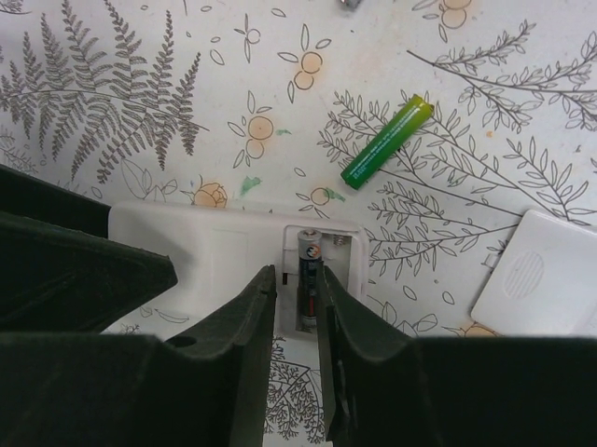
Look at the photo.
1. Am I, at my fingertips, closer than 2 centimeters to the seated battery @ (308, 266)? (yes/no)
yes
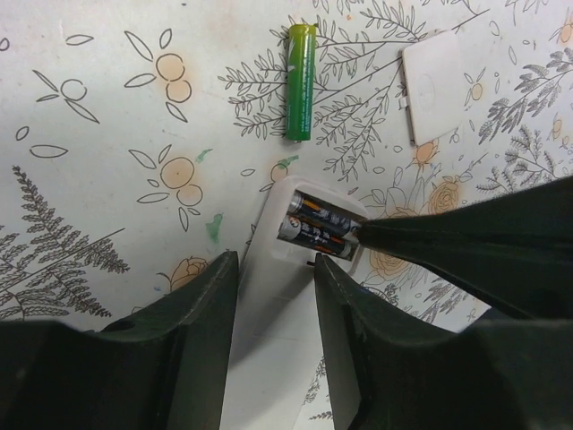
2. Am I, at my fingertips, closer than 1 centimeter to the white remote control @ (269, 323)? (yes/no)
no
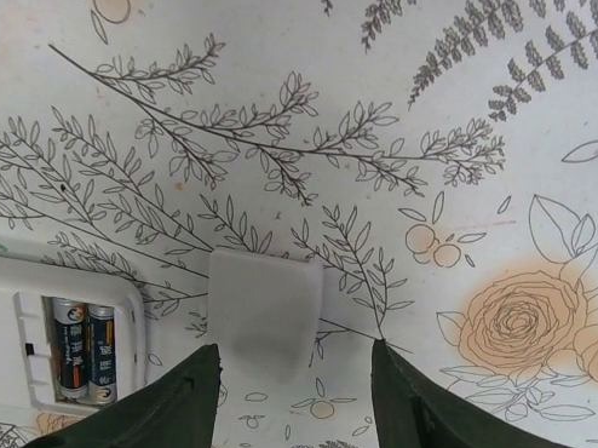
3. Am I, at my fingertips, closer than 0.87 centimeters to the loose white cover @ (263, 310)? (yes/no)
no
